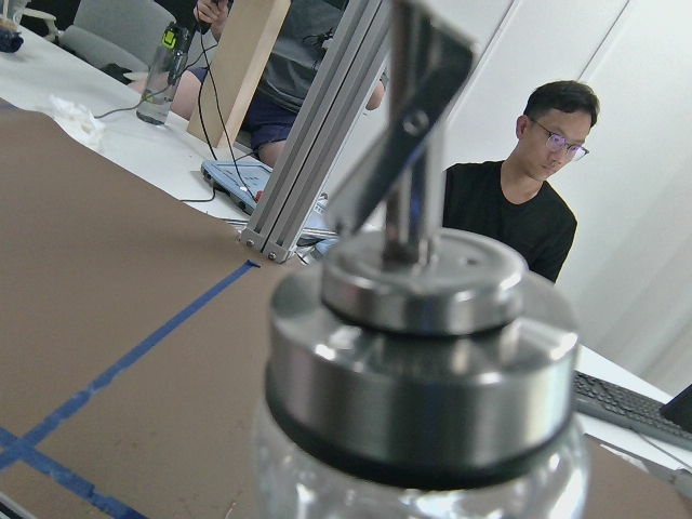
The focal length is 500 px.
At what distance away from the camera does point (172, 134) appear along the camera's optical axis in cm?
120.6

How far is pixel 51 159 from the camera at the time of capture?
0.594m

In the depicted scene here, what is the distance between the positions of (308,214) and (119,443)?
1.161ft

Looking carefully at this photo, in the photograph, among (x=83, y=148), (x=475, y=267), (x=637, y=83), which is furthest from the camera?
(x=637, y=83)

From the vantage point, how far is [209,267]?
55.6 centimetres

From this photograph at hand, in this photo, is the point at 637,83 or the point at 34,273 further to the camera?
the point at 637,83

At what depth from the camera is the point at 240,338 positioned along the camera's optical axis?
0.474m

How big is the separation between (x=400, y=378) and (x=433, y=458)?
0.032 meters

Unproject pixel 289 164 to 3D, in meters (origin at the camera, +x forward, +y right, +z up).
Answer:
(0.590, -0.069, 0.110)

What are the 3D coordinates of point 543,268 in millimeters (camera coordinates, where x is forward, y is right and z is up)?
(1515, 594, -33)

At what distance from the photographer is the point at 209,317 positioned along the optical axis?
48.0cm

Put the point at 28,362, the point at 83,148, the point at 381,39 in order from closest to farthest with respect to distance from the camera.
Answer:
the point at 28,362
the point at 381,39
the point at 83,148

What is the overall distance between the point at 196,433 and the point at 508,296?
255 mm

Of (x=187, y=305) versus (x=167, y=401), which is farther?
(x=187, y=305)

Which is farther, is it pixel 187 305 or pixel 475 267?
pixel 187 305

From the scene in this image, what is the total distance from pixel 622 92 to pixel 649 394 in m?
1.522

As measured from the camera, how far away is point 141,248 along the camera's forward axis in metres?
0.524

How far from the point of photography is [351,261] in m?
0.217

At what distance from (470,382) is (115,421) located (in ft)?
0.850

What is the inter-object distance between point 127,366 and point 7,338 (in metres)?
0.081

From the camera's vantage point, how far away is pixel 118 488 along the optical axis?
0.970 ft

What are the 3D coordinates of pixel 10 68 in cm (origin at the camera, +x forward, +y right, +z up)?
(107.0, -72.5, 40.8)

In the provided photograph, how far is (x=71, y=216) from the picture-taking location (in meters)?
0.514
